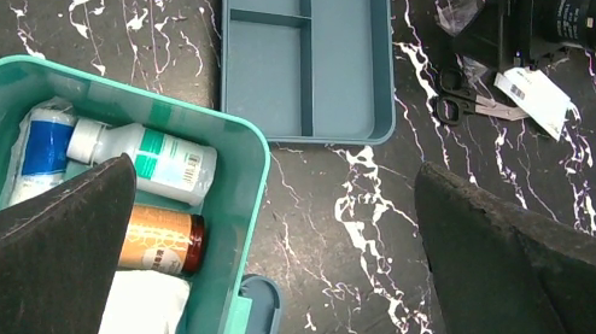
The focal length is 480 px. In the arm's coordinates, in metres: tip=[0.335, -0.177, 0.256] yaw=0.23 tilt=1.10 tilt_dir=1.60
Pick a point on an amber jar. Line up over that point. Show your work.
Amber jar: pixel (163, 239)
Where the gripper would land: (173, 186)
Error right in the picture ≈ -0.006 m
Error up in the picture ≈ -0.036 m
Picture right, in the arm's axes = (cos(yaw), sin(yaw)) = (cos(0.23), sin(0.23)) = (0.974, 0.228)
Picture up, in the arm's axes = (-sin(yaw), cos(yaw)) = (-0.228, 0.974)
Move = error right × picture right + error up × picture up = -0.006 × (0.974, 0.228) + (-0.036) × (-0.228, 0.974) = (0.002, -0.036) m
Target = tip + move = (0.335, -0.177) + (0.002, -0.036) = (0.337, -0.213) m
Length of the move = √(0.002² + (-0.036)²) = 0.036 m
Already lined up (within 0.02 m)? 0.036 ≥ 0.02, so no
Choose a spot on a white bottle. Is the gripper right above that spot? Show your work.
White bottle: pixel (174, 168)
Where the gripper would land: (173, 186)
Error right in the picture ≈ -0.001 m
Error up in the picture ≈ 0.013 m
Picture right, in the arm's axes = (cos(yaw), sin(yaw)) = (cos(0.23), sin(0.23)) = (0.974, 0.228)
Picture up, in the arm's axes = (-sin(yaw), cos(yaw)) = (-0.228, 0.974)
Move = error right × picture right + error up × picture up = -0.001 × (0.974, 0.228) + 0.013 × (-0.228, 0.974) = (-0.004, 0.012) m
Target = tip + move = (0.335, -0.177) + (-0.004, 0.012) = (0.331, -0.165) m
Length of the move = √((-0.004)² + 0.012²) = 0.013 m
Lined up (within 0.02 m)? 0.013 < 0.02, so yes
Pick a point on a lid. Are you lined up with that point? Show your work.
Lid: pixel (257, 288)
Where the gripper would land: (173, 186)
Error right in the picture ≈ 0.041 m
Error up in the picture ≈ -0.061 m
Picture right, in the arm's axes = (cos(yaw), sin(yaw)) = (cos(0.23), sin(0.23)) = (0.974, 0.228)
Picture up, in the arm's axes = (-sin(yaw), cos(yaw)) = (-0.228, 0.974)
Move = error right × picture right + error up × picture up = 0.041 × (0.974, 0.228) + (-0.061) × (-0.228, 0.974) = (0.054, -0.050) m
Target = tip + move = (0.335, -0.177) + (0.054, -0.050) = (0.389, -0.227) m
Length of the move = √(0.054² + (-0.050)²) = 0.074 m
Lined up (within 0.02 m)? 0.074 ≥ 0.02, so no
